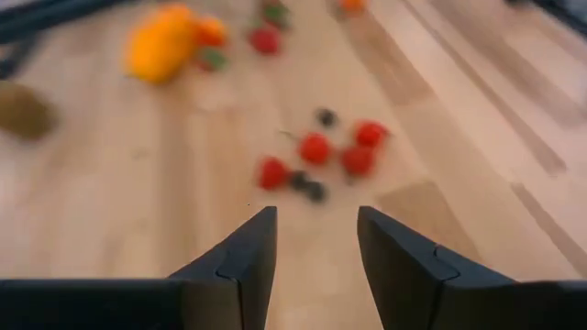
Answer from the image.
How far ahead along the tool axis is the small dark round berry at (315, 188) from the TCP (m)? Reply in plain English.
The forward distance from the fingertips along the approach axis to the small dark round berry at (315, 188) is 0.109 meters.
